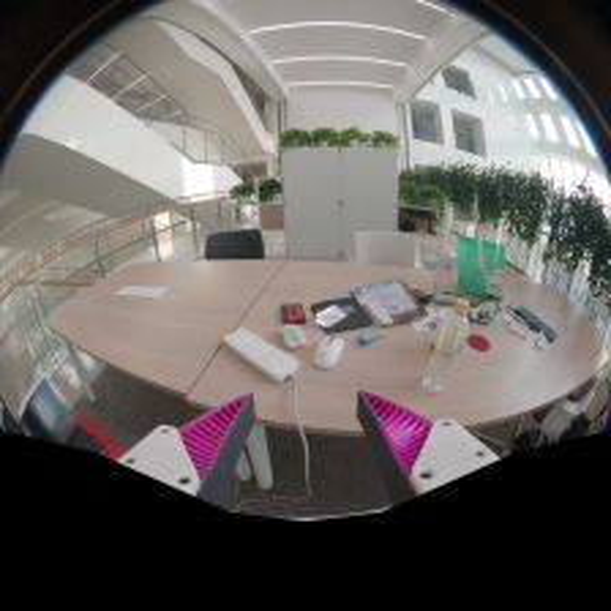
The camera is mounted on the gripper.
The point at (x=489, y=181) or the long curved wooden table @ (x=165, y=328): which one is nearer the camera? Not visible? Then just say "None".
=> long curved wooden table @ (x=165, y=328)
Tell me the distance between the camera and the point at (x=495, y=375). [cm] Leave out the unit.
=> 47.3
